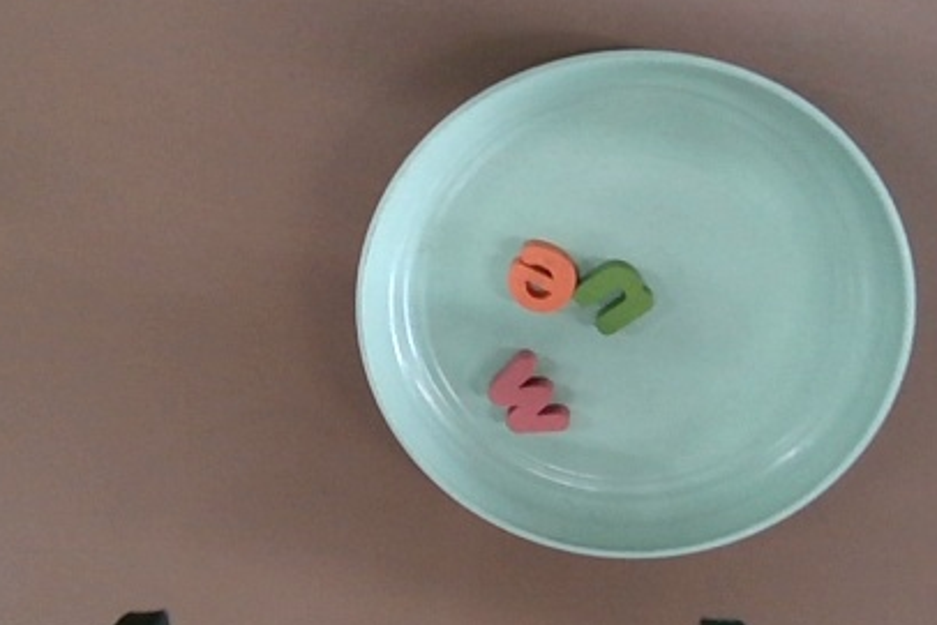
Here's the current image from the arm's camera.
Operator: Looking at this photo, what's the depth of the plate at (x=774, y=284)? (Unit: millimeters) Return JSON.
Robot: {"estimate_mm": 330}
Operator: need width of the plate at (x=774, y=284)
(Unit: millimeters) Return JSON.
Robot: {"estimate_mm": 196}
